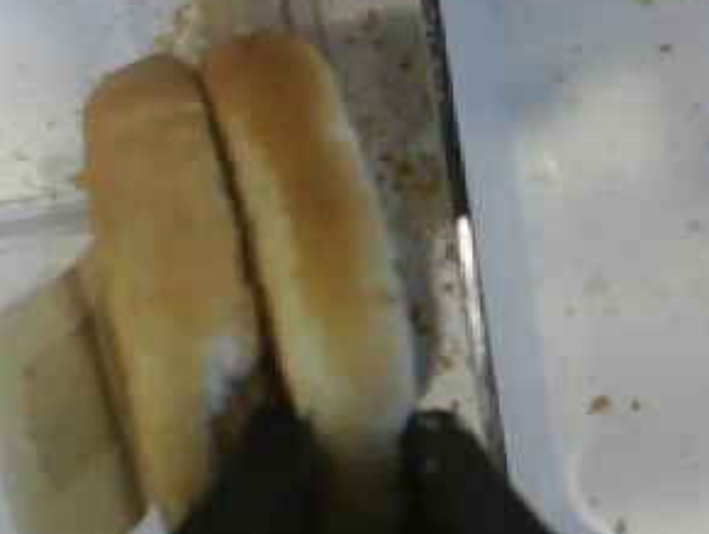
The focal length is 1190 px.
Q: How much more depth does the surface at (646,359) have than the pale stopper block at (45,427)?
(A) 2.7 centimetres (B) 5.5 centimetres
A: B
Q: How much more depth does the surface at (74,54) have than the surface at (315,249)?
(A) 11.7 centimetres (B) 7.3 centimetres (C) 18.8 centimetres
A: B
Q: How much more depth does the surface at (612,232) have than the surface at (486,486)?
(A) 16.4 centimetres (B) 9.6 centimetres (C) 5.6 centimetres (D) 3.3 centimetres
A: B
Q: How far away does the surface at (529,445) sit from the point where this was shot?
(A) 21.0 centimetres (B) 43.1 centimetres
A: A
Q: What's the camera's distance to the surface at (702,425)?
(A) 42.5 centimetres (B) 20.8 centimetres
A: B
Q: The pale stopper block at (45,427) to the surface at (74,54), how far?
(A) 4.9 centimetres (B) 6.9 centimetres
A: B
